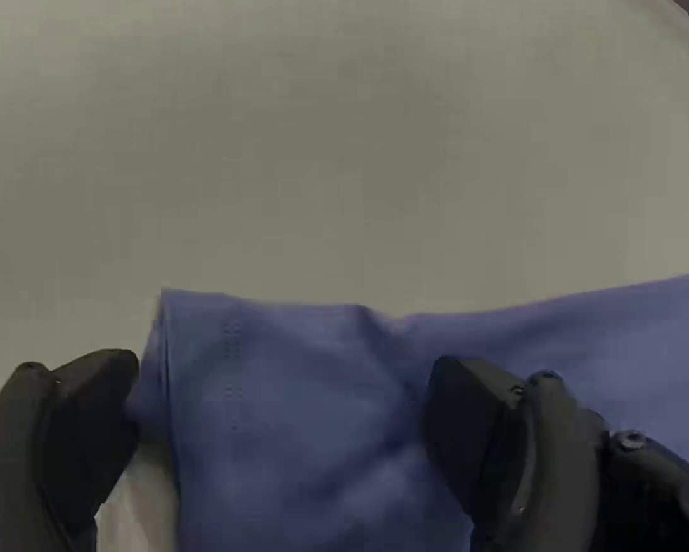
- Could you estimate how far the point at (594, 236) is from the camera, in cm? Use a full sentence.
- The point at (594, 236) lies at roughly 12.9 cm from the camera.
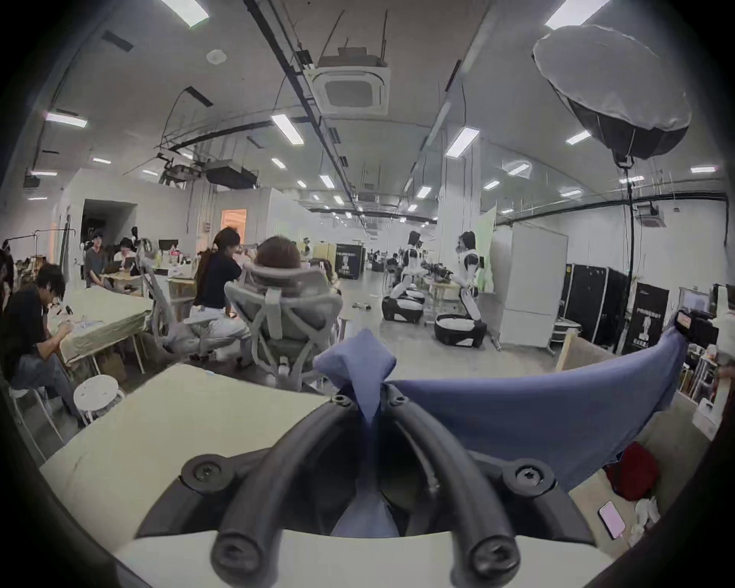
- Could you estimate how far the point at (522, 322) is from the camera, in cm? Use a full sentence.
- The point at (522, 322) lies at roughly 258.5 cm from the camera.
